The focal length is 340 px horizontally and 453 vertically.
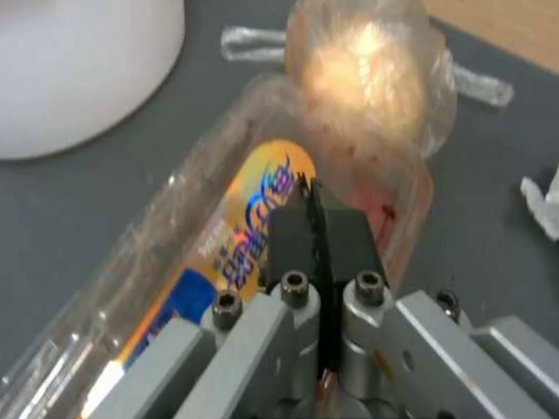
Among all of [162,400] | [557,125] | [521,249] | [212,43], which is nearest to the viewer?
[162,400]

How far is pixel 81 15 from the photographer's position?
0.18 meters

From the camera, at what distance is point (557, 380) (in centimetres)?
6.4

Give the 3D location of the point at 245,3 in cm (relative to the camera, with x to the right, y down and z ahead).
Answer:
(-3.0, -13.8, 29.7)

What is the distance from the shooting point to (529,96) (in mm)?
222

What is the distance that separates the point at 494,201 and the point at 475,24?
0.477 feet

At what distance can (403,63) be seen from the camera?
0.589 ft

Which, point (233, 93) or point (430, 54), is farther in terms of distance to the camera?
point (233, 93)

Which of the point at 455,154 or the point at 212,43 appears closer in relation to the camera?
the point at 455,154

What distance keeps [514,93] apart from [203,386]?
0.822 ft

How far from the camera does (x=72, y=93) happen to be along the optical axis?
0.20m

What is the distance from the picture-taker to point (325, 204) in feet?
0.39

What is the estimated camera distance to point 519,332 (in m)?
0.07

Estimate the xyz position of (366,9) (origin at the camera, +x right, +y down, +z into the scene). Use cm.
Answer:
(4.8, -8.4, 18.5)

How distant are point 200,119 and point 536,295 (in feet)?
0.68

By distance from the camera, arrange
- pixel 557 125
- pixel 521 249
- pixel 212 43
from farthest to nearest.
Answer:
pixel 212 43, pixel 557 125, pixel 521 249

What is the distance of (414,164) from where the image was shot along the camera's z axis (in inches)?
7.42

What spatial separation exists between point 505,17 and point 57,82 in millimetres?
331

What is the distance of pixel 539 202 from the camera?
0.581ft

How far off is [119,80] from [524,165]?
0.835 ft

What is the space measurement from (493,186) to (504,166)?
0.01 metres

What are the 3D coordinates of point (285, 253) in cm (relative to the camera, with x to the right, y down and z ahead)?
(0.2, 1.0, 10.5)

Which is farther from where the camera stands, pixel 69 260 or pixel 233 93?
pixel 233 93
